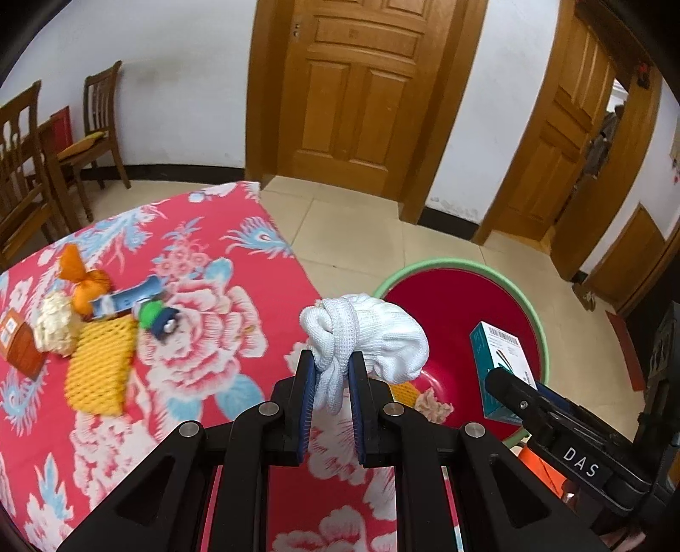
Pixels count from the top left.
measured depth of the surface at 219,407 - 15.5 cm
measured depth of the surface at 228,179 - 134.0 cm
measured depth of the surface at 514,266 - 131.6 cm
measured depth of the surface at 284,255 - 26.1 cm
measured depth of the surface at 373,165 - 137.1 cm
